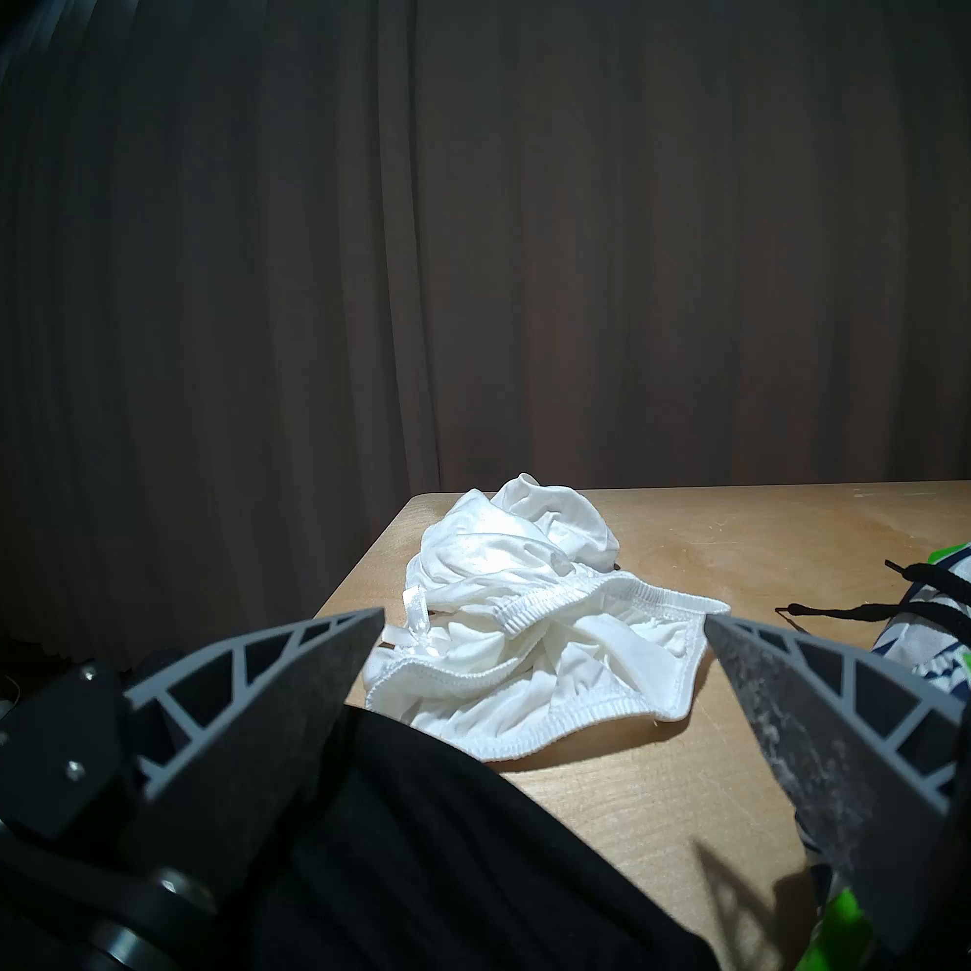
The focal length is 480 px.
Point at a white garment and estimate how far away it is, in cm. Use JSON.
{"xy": [541, 642], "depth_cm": 22.8}
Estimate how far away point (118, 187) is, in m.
0.896
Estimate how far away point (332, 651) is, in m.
0.091
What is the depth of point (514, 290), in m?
0.985
